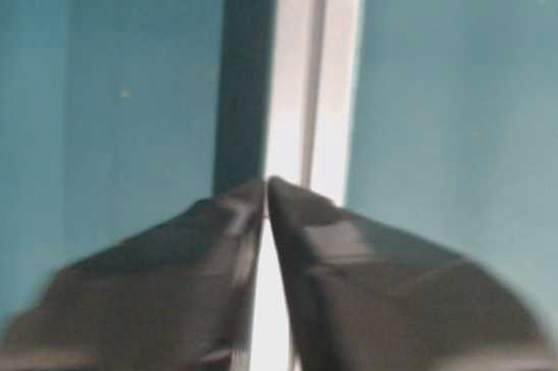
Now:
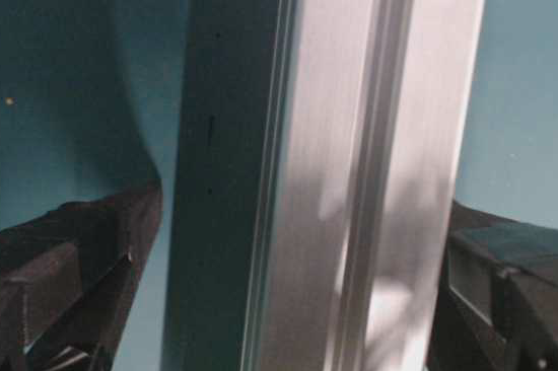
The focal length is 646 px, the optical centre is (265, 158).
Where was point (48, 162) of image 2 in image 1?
[147, 126]
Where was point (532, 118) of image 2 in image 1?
[415, 96]
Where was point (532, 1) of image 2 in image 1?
[411, 32]
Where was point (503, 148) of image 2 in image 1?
[400, 114]
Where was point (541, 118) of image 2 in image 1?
[421, 96]
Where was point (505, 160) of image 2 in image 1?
[402, 121]
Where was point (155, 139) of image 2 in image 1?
[206, 112]
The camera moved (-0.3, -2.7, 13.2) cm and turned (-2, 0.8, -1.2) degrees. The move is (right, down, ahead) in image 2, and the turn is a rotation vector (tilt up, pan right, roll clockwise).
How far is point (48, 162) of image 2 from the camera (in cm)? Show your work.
Same point in image 1: (147, 126)
Lens distortion: small
With the camera's turn undone = (147, 126) rotated by (2, -0.8, 1.2) degrees = (138, 101)
Disparity in x = 138 − 48 = 90 px
Pixels from centre = 138 − 265 = -127 px
Depth = (focal length × move right − pixels from centre × move ahead) / disparity = (646 × (-0.3) − (-127) × 13.2) / 90 = (-193.8 − (-1676.4)) / 90 = 1482.6 / 90 = 16.5 cm
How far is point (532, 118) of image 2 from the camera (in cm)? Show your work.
Same point in image 1: (415, 96)
Lens distortion: small
With the camera's turn undone = (415, 96) rotated by (2, -0.8, 1.2) degrees = (408, 76)
Disparity in x = 408 − 532 = -124 px
Pixels from centre = 408 − 265 = 143 px
Depth = (focal length × move right − pixels from centre × move ahead) / disparity = (646 × (-0.3) − 143 × 13.2) / (-124) = (-193.8 − 1887.6) / (-124) = -2081.4 / (-124) = 16.8 cm
